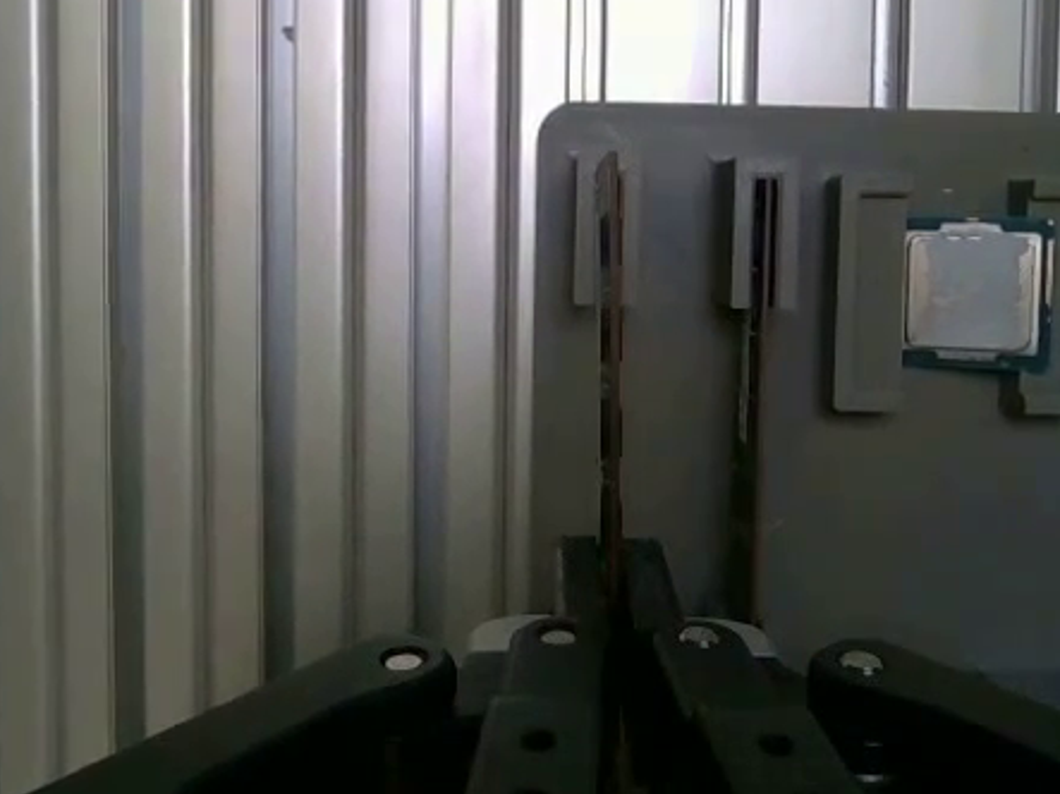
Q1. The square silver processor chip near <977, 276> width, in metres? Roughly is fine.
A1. Around 0.03 metres

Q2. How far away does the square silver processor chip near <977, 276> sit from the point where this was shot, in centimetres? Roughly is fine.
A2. Around 23 centimetres

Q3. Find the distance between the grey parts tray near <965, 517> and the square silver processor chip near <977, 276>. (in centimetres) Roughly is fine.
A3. Around 6 centimetres

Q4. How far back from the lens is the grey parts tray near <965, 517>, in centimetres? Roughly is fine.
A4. Around 24 centimetres

